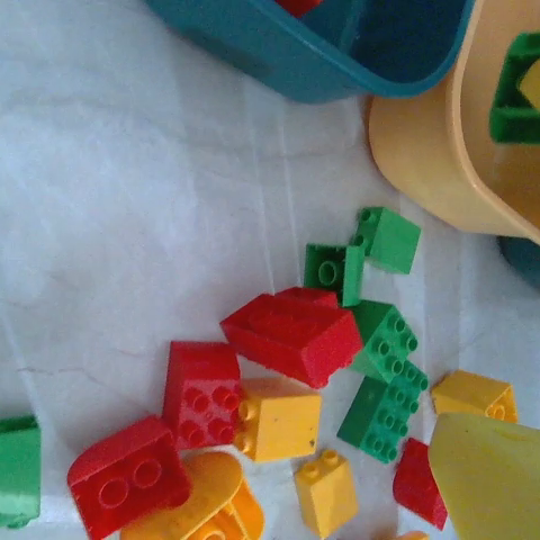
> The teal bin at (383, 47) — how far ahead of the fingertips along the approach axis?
Only counting the approach direction, the teal bin at (383, 47) is forward of the fingertip plane by 19.7 centimetres.
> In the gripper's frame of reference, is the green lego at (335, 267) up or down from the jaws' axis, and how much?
The TCP, moving up or down in the gripper's frame to center on the green lego at (335, 267), needs to go 3.0 centimetres down.
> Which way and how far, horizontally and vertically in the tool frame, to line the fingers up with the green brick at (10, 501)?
Aligning the claw with the green brick at (10, 501) in the gripper frame takes 7.8 centimetres to the left and 8.5 centimetres down.
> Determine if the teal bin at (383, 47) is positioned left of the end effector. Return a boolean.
False
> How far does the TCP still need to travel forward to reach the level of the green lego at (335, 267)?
Projected onto the approach axis, the distance from the fingertips to the green lego at (335, 267) comes to 14.6 centimetres.
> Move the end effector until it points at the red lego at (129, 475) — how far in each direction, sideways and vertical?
Relative to where the gripper currently aims, the red lego at (129, 475) lies 3.3 centimetres to the left and 9.0 centimetres down.
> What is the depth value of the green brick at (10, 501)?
The z-distance from the camera to the green brick at (10, 501) is 17.3 centimetres.
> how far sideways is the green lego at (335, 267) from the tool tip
In the left-right direction, the green lego at (335, 267) is displaced from the claw by 7.0 centimetres to the right.
